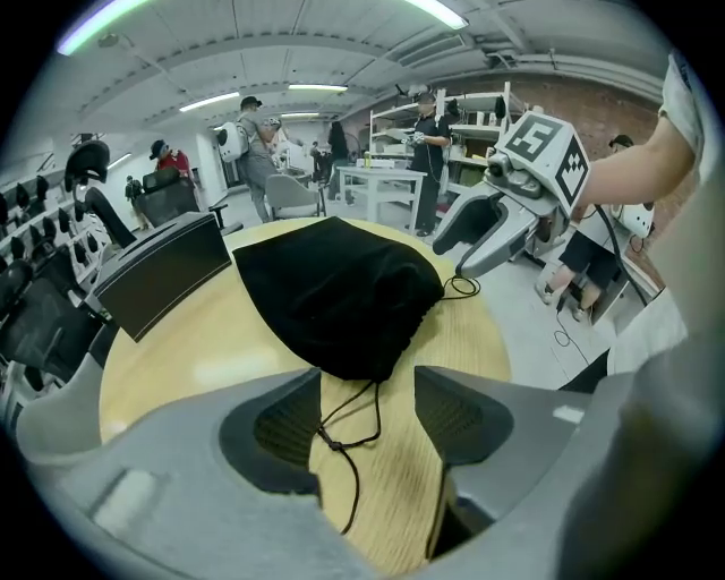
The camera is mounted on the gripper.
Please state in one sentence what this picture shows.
The picture shows a black drawstring bag lying on a round wooden table, viewed from above a gripper's two jaws, with a second gripper nearby and several people in the room beyond.
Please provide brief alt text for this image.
A black drawstring bag on a round table between two grippers in a busy workroom.
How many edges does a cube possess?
Twelve edges.
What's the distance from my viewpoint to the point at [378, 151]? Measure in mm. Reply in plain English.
Close to 3127mm.
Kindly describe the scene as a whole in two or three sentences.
A fisheye view shows a round, light wooden table holding a black cloth bag with drawstrings and a dark box-like object. The jaws of one gripper occupy the foreground, while another gripper bearing black-and-white square markers appears at the right beside a person's arm. Behind the table, several people stand in a large room with chairs, shelves, a white table and ceiling lights.
